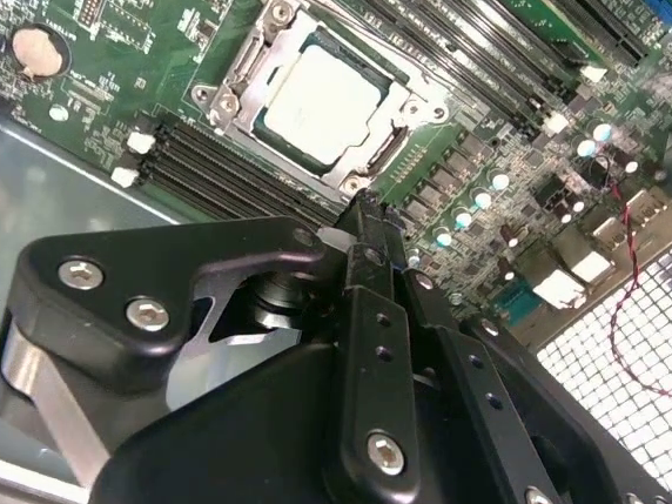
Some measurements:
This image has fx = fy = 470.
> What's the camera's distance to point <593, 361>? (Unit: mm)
roughly 218 millimetres
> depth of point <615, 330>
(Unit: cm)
roughly 21.5 centimetres
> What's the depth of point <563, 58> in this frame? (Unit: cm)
roughly 19.9 centimetres
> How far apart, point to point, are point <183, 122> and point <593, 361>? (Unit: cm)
roughly 22.3 centimetres
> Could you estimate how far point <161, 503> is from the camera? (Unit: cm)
roughly 5.1 centimetres
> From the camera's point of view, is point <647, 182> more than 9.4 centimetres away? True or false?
true
